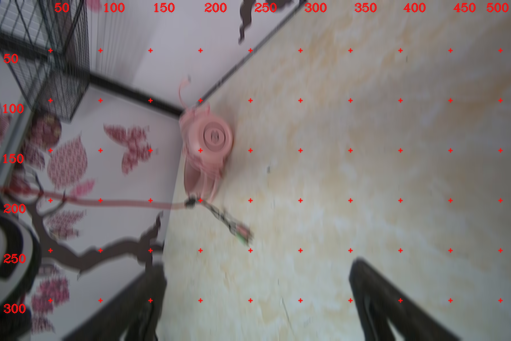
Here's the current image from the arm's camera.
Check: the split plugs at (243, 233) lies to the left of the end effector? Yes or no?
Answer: Yes
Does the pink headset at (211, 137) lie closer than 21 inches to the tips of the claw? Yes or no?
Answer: Yes
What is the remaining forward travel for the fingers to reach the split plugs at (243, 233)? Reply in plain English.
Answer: 7.7 inches from the fingertips.
